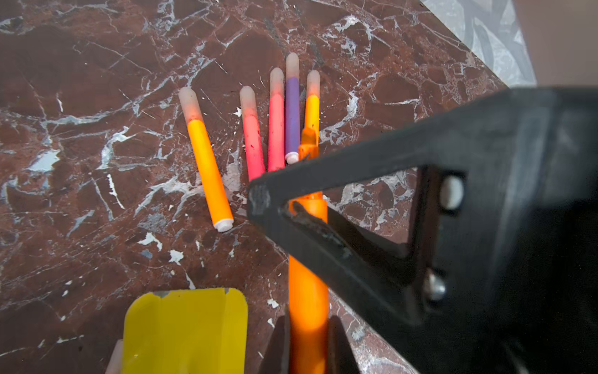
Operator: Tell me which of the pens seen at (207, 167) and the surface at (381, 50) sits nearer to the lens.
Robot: In the comparison between the pens seen at (207, 167) and the surface at (381, 50), the closer to the camera is the pens seen at (207, 167).
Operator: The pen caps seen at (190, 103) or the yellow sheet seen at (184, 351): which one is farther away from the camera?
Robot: From the camera's viewpoint, the farther of the pen caps seen at (190, 103) and the yellow sheet seen at (184, 351) is the pen caps.
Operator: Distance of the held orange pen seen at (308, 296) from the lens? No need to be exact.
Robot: The estimated depth of the held orange pen seen at (308, 296) from the camera is 8 cm.
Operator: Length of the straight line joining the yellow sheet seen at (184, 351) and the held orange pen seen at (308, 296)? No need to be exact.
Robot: Taking depth into account, the yellow sheet seen at (184, 351) and the held orange pen seen at (308, 296) are 12 cm apart.
